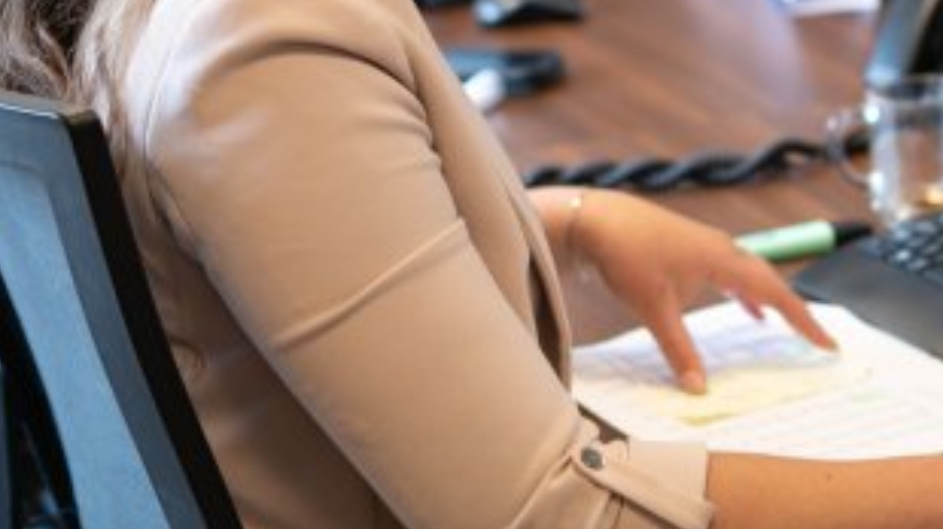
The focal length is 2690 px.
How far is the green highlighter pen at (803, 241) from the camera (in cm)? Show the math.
Edges: (746, 250), (869, 226)
True span across the view ≈ 9.0 cm
Span in the image = √((869 - 746)² + (250 - 226)²) = 125 px
Depth = focal length × true span / span in the image = 2690 × 9.0 / 125 = 193.7 cm
